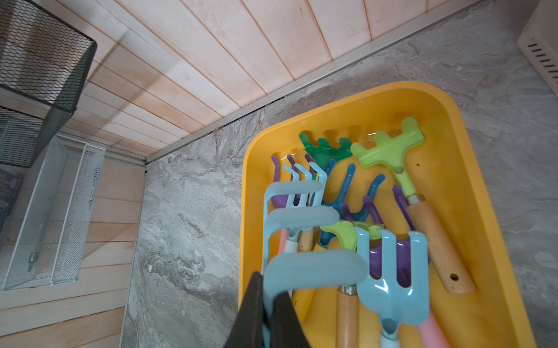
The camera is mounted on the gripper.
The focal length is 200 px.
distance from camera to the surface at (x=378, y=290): 0.204 m
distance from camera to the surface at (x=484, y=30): 0.226 m
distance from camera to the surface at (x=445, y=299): 0.196 m
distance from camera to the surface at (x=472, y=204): 0.157 m
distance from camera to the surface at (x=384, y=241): 0.211 m
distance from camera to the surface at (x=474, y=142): 0.210 m
